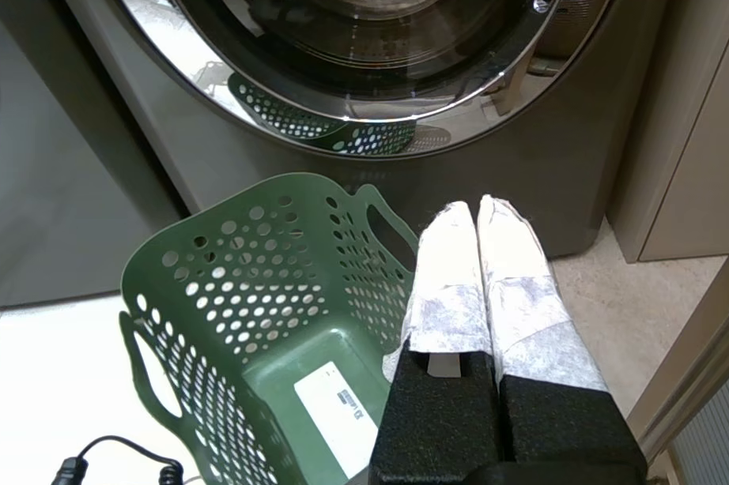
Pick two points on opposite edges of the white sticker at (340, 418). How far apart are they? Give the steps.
Physical span ≈ 6.7 cm
Endpoints: (320, 431), (362, 406)
Apparent span = √((362 - 320)² + (431 - 406)²) = 49 px
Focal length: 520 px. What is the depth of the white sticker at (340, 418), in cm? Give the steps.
Depth = focal length · physical span / apparent span = 520 · 6.7 / 49 = 71.1 cm
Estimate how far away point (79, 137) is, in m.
0.657
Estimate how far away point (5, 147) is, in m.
0.651
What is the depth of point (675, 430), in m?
0.529
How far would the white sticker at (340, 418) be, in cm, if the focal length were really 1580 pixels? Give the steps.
Depth = focal length · physical span / apparent span = 1580 · 6.7 / 49 = 216.0 cm
